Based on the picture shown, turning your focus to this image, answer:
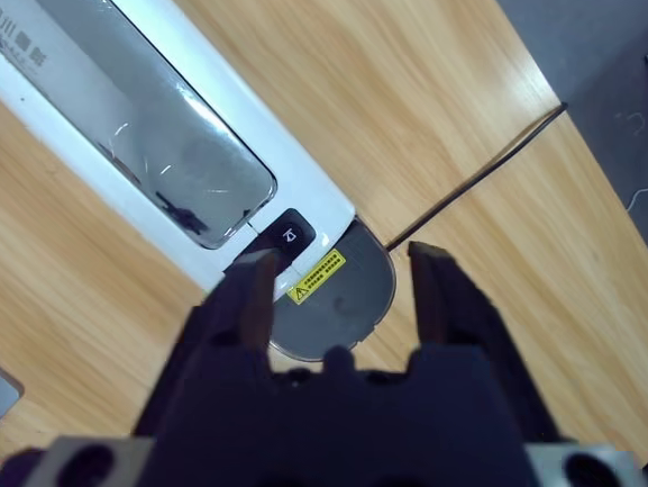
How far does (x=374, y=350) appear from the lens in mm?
415

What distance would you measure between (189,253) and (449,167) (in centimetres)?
33.6

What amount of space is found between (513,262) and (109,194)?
0.442 metres

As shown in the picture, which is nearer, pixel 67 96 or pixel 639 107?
pixel 67 96

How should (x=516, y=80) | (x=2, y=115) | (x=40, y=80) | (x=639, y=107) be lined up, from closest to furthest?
(x=40, y=80) < (x=2, y=115) < (x=516, y=80) < (x=639, y=107)

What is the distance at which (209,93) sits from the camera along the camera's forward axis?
16.5 cm

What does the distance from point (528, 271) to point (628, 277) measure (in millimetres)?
167

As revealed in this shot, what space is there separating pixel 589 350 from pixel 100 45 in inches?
24.41

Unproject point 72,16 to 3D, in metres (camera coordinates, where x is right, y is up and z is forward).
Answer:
(-0.109, 0.098, 0.152)

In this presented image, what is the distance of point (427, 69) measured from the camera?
39.2 centimetres

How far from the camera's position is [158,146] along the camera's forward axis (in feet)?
0.527

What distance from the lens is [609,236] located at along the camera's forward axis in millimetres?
444

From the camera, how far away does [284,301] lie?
0.737ft

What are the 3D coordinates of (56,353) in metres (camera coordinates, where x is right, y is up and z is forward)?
(-0.293, -0.121, 0.364)

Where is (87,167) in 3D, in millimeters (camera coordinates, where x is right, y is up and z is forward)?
(-112, 36, 165)

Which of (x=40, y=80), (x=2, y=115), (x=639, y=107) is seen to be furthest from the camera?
(x=639, y=107)

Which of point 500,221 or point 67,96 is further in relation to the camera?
point 500,221

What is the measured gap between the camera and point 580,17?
1.209 metres

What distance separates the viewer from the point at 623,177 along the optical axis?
1293 millimetres

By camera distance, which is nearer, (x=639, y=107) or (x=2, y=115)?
(x=2, y=115)

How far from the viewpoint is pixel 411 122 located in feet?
1.296

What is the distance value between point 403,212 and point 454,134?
0.109 m

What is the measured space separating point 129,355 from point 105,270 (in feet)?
0.325
